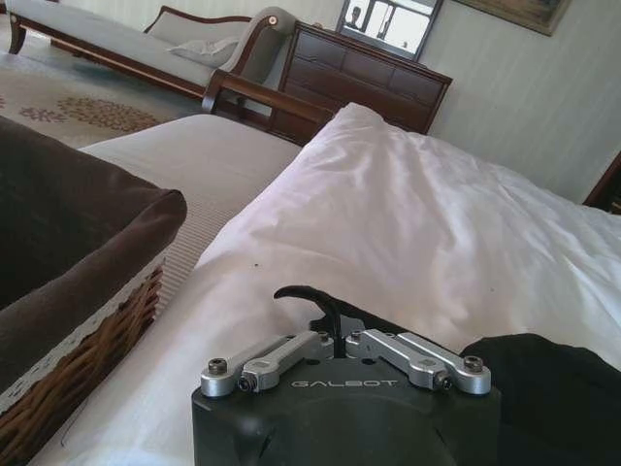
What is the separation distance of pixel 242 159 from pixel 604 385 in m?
0.951

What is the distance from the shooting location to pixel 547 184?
3.257 meters

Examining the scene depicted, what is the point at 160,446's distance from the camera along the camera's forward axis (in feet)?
0.472

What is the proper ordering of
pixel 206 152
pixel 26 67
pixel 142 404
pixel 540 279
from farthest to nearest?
pixel 26 67 → pixel 206 152 → pixel 540 279 → pixel 142 404

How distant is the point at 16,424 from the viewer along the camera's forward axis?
180 millimetres

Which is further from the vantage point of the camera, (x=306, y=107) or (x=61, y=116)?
(x=61, y=116)

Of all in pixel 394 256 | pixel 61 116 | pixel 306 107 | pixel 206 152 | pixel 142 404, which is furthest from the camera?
pixel 61 116

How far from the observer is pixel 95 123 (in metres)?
2.152

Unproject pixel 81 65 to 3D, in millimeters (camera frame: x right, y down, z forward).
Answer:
(-1884, -1412, 3101)

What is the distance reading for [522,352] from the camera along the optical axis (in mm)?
315

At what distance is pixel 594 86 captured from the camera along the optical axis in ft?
9.594

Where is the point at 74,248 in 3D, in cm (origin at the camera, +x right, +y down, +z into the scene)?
(-18.1, 0.7, 28.9)

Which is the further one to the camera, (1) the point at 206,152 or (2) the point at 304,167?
(1) the point at 206,152

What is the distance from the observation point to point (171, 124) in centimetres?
116.7

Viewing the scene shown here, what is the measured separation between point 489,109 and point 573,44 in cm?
69.8

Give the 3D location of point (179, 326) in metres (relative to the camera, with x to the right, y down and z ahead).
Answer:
(-0.073, 0.048, 0.209)

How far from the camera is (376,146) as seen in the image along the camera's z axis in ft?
2.939

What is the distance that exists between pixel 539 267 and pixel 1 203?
624 mm

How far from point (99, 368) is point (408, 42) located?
3.288 meters

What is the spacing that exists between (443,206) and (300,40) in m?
2.440

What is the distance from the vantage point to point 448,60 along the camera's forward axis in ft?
9.896

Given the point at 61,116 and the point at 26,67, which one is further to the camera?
the point at 26,67

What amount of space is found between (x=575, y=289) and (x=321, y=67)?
2553 millimetres
